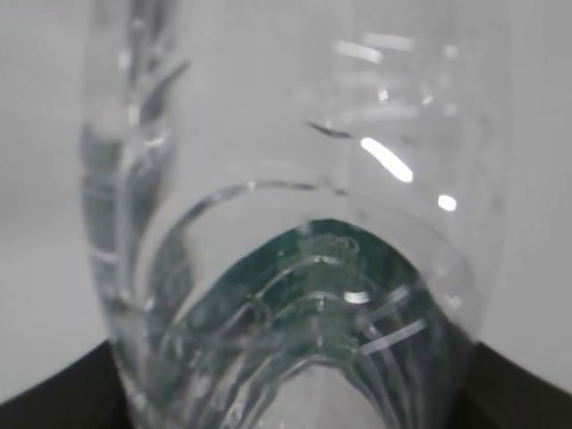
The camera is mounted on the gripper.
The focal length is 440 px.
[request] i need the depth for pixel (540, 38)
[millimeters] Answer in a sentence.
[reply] The camera is separated from pixel (540, 38) by 344 millimeters.
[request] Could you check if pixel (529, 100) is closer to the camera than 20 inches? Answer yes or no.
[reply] Yes.
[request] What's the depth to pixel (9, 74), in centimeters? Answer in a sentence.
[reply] Measured from the camera, pixel (9, 74) is 25.0 centimeters away.
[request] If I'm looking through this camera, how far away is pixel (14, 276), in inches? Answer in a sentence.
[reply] Pixel (14, 276) is at a depth of 9.9 inches.
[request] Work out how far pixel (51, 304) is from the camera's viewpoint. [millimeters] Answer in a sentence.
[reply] The estimated depth of pixel (51, 304) from the camera is 261 millimeters.
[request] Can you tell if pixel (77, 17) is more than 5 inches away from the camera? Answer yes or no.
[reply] Yes.
